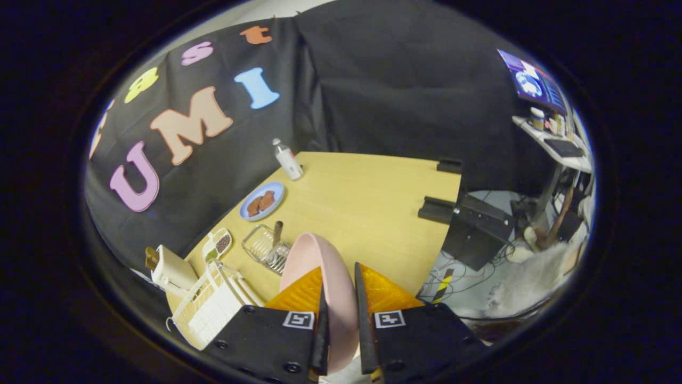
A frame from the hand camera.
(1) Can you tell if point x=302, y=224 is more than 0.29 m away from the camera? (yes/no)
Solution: Yes
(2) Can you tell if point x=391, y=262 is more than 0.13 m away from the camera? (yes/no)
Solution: Yes
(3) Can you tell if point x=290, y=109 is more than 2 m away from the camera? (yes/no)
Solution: No
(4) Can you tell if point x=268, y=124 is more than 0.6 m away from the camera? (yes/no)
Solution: Yes
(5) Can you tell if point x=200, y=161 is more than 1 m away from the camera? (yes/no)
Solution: No
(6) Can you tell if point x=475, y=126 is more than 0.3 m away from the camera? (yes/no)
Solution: Yes
